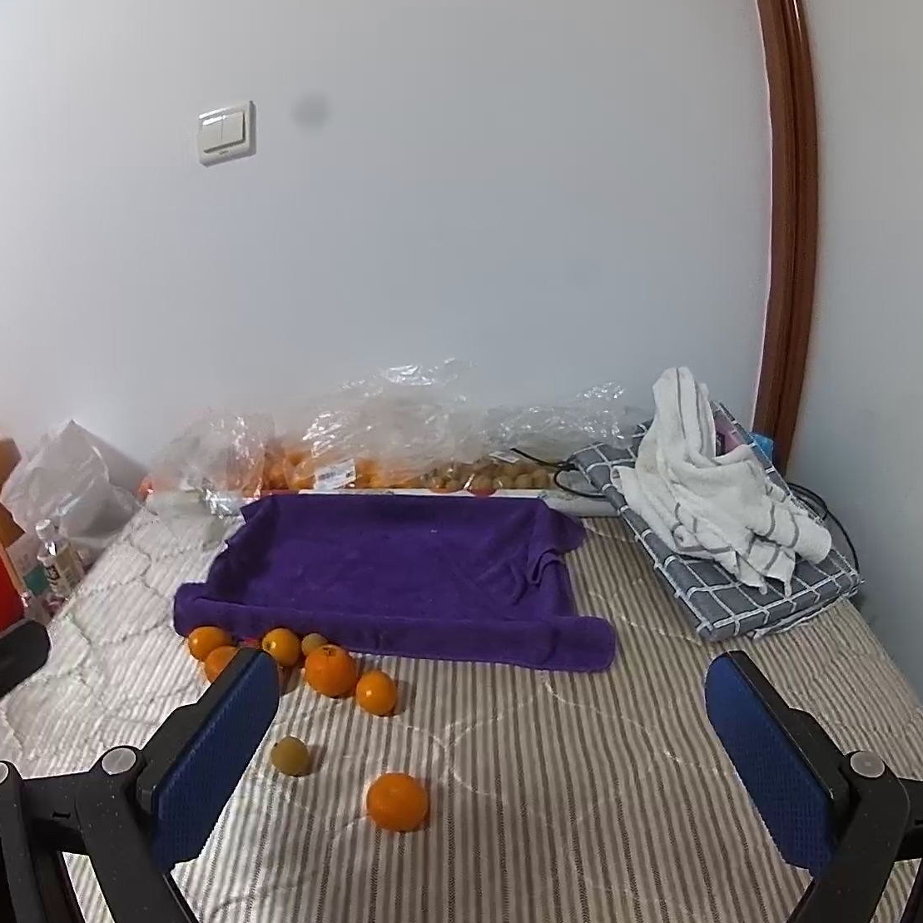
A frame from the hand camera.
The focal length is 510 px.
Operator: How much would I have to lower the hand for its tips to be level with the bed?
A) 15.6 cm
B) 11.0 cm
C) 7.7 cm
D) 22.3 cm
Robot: D
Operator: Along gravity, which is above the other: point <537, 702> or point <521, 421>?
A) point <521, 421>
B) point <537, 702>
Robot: A
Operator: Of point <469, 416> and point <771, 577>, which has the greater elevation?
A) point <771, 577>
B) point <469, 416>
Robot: B
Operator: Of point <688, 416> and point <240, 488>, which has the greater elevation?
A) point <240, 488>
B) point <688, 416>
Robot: B
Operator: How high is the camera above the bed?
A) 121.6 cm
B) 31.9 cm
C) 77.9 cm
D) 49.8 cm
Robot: B
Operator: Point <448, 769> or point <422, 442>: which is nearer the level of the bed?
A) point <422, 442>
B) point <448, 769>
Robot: B
